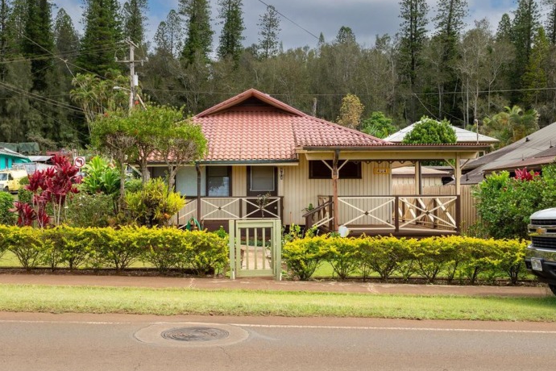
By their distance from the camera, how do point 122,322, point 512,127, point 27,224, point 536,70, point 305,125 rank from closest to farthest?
point 122,322
point 27,224
point 305,125
point 512,127
point 536,70

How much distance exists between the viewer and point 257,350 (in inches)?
266

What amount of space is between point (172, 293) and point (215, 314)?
1.88m

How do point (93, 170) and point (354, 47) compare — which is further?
point (354, 47)

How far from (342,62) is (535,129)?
2666 centimetres

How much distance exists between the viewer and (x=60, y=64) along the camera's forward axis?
67027 mm

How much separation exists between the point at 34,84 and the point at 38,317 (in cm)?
6387

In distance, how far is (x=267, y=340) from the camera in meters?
7.21

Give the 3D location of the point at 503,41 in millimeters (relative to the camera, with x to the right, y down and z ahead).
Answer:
(23215, -14845, 61644)

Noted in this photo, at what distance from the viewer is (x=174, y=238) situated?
477 inches

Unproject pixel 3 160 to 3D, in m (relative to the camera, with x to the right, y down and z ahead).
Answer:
(-25.33, -2.34, 53.95)

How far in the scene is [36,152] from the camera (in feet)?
204

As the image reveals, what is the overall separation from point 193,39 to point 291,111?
4251 centimetres

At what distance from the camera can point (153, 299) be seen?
9503mm

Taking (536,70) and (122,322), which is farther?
(536,70)

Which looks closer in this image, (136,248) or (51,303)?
(51,303)

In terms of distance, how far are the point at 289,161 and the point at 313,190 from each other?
1.47 metres

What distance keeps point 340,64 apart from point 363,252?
55.6m

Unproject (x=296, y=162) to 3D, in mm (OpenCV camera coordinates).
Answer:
(600, -765, 19721)

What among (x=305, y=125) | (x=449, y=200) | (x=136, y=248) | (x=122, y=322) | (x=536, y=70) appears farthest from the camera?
(x=536, y=70)

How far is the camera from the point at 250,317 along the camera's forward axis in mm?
8590

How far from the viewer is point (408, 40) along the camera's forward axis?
6718 centimetres

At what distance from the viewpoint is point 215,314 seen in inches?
342
